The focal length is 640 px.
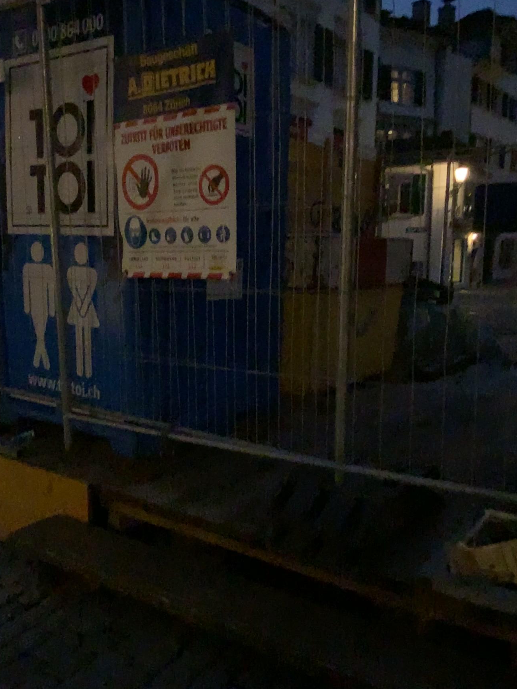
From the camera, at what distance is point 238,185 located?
3.33 metres

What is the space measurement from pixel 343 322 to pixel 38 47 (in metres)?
2.05

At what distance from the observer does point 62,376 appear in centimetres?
314

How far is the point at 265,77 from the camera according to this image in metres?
3.20

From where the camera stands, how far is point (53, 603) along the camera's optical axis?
2613 mm

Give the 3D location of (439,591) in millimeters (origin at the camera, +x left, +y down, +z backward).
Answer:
(-548, 750, -1926)

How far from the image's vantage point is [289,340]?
2239 millimetres

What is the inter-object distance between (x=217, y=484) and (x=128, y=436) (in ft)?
1.67

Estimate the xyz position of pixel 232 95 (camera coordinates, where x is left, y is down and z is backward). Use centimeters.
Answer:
(9, -88, -226)

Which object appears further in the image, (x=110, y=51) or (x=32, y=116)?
(x=32, y=116)

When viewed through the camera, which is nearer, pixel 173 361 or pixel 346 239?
pixel 346 239

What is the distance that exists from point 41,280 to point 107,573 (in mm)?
1494

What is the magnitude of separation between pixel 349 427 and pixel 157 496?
957mm

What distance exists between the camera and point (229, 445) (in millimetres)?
2344

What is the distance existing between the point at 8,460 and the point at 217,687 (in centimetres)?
169

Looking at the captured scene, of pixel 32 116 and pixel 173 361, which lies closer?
pixel 173 361

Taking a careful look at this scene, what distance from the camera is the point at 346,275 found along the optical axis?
209 cm

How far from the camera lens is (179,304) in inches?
107

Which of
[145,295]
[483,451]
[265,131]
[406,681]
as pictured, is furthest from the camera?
[265,131]

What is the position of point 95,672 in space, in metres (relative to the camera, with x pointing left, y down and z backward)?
(0.56, 1.12, -2.15)

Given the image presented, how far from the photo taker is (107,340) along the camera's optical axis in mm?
2903

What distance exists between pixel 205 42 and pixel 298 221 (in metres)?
0.75

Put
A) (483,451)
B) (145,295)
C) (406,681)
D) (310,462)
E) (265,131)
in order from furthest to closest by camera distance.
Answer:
(265,131), (483,451), (145,295), (310,462), (406,681)
